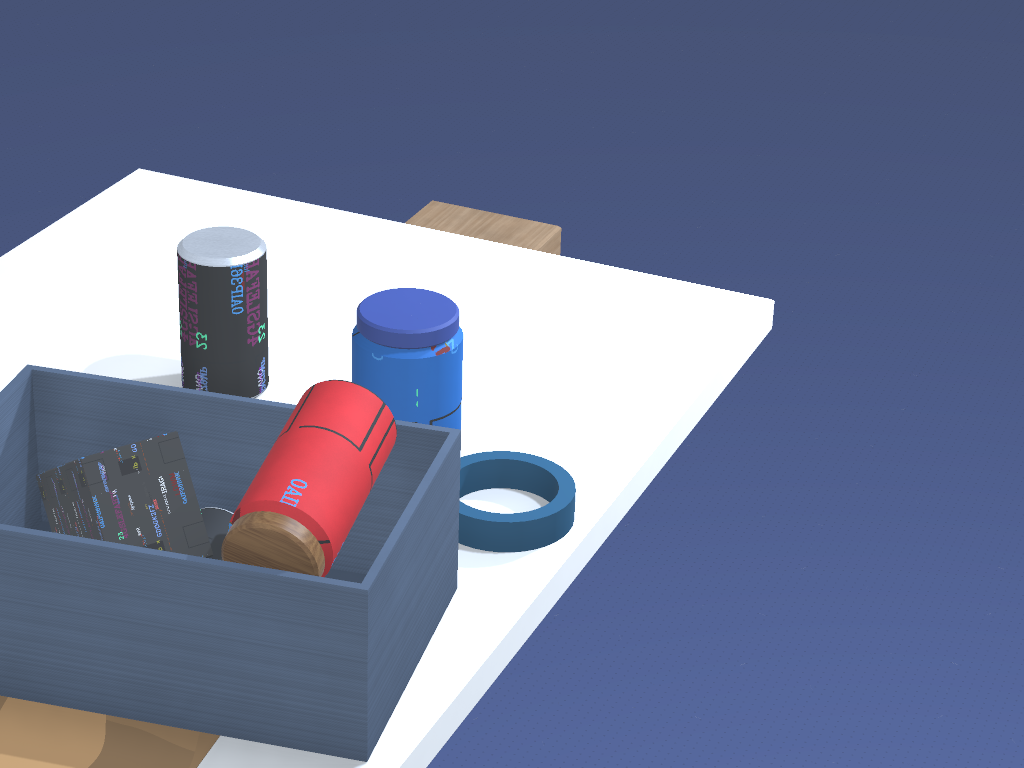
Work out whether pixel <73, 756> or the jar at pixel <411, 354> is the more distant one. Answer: The jar at pixel <411, 354>.
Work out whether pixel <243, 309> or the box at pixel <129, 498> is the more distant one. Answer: Pixel <243, 309>.
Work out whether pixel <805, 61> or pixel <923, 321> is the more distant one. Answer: Pixel <805, 61>.
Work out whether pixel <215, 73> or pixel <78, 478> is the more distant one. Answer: Pixel <215, 73>.
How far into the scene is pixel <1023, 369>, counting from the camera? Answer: 3.77 meters.
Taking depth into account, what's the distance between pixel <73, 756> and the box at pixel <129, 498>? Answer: 0.16 meters.
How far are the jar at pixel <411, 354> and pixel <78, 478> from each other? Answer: 0.29 meters.
